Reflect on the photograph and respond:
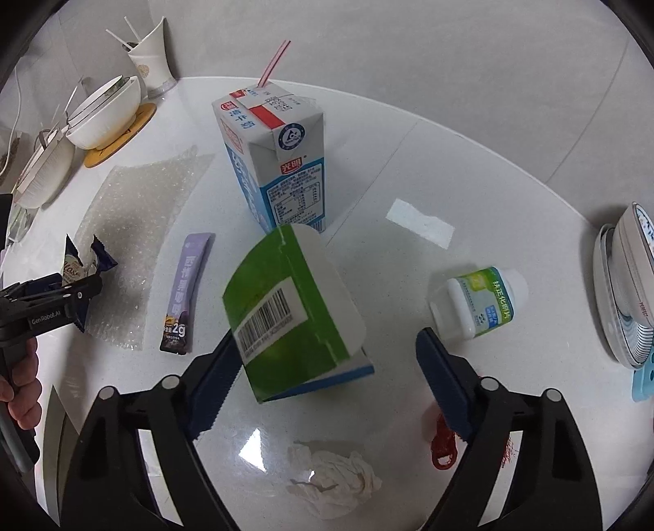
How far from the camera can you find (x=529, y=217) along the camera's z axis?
0.212m

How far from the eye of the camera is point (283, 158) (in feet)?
0.379

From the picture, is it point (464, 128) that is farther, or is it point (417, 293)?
point (464, 128)

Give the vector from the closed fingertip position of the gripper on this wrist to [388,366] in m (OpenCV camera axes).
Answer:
(0.036, 0.031, 0.029)

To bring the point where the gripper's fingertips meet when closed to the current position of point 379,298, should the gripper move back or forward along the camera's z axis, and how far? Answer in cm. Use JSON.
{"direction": "forward", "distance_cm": 4.9}

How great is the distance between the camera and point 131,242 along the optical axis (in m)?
0.200

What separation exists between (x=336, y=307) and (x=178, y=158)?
11.83 inches

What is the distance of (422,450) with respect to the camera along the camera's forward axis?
132mm

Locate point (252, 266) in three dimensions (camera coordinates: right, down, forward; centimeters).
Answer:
(-2.7, 0.0, 8.1)

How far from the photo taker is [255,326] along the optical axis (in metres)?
0.077

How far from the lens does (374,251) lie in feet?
0.636

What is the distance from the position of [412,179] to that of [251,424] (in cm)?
24.8

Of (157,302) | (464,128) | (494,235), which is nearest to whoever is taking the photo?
(157,302)

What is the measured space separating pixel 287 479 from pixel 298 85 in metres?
0.463

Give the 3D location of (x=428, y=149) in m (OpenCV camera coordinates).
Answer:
(0.107, -0.131, 0.247)

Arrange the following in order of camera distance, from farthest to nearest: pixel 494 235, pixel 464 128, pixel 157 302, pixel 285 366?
1. pixel 464 128
2. pixel 494 235
3. pixel 157 302
4. pixel 285 366

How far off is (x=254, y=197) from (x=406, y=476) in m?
0.220

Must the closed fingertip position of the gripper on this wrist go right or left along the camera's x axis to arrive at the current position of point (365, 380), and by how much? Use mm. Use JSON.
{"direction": "right", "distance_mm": 20}

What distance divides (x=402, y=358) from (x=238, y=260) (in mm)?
143

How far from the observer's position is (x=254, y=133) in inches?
3.87

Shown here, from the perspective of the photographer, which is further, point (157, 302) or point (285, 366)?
point (157, 302)

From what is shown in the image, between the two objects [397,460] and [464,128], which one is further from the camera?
[464,128]

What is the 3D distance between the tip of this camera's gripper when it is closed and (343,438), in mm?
77

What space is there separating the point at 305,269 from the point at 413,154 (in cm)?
22.9

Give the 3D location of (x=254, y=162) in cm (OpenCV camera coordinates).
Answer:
(-3.7, -4.9, 10.7)

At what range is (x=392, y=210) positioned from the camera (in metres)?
0.210

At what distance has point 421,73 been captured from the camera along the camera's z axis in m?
0.220
